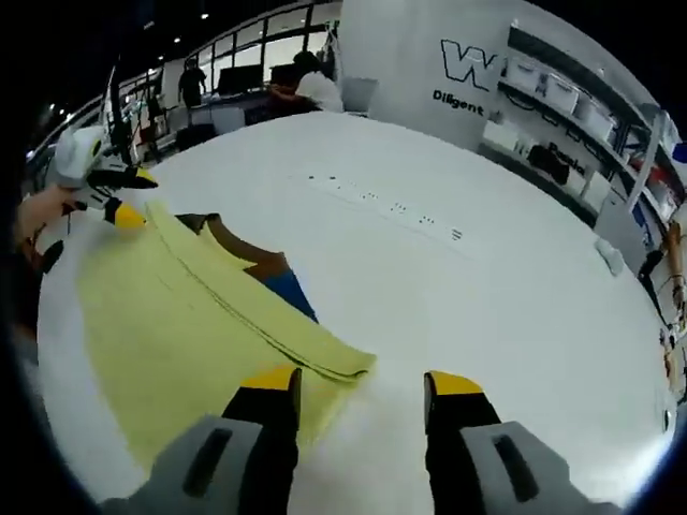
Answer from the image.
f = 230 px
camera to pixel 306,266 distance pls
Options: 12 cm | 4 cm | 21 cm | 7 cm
21 cm
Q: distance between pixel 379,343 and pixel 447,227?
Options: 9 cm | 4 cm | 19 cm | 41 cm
19 cm
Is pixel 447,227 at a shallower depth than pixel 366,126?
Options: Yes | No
Yes
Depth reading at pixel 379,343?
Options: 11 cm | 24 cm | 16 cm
16 cm
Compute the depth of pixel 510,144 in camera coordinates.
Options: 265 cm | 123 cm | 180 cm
123 cm
